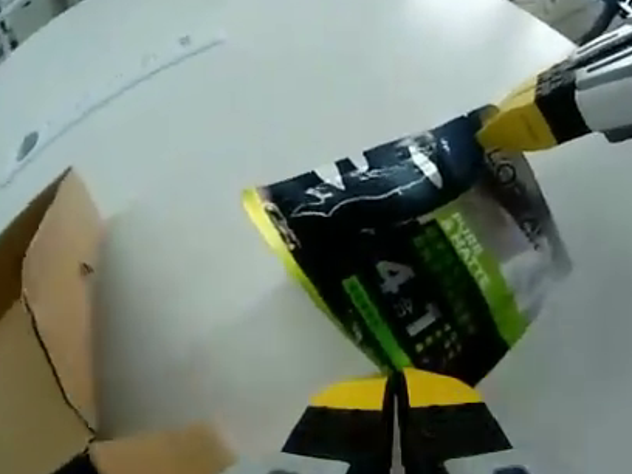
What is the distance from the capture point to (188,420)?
0.455 ft

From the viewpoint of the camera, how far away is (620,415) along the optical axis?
0.111 metres

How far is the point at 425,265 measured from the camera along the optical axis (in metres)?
0.133

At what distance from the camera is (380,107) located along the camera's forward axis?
0.745 ft

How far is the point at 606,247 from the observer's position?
16.4 centimetres

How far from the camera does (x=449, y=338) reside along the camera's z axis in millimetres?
128

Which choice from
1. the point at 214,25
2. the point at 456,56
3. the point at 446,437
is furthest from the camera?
the point at 214,25

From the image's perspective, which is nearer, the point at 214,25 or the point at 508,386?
the point at 508,386

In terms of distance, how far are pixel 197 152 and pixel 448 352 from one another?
0.645ft

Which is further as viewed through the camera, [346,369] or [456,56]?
[456,56]

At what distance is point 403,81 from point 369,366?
0.716 feet

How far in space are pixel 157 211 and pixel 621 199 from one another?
356 mm

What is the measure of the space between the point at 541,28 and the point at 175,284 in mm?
539

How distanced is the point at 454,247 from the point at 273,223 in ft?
0.261

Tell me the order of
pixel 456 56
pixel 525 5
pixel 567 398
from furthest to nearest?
pixel 525 5 → pixel 456 56 → pixel 567 398

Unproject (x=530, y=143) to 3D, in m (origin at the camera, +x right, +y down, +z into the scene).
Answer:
(0.099, -0.045, 0.125)

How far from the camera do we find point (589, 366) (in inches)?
5.15

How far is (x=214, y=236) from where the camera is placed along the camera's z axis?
0.603 feet

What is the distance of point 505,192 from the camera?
0.494 ft

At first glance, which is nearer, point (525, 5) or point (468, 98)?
point (468, 98)

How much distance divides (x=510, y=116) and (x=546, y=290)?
0.100 metres

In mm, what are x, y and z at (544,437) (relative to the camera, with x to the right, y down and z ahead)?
(112, 111, 118)

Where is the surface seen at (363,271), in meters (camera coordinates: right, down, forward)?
(0.019, 0.014, 0.129)
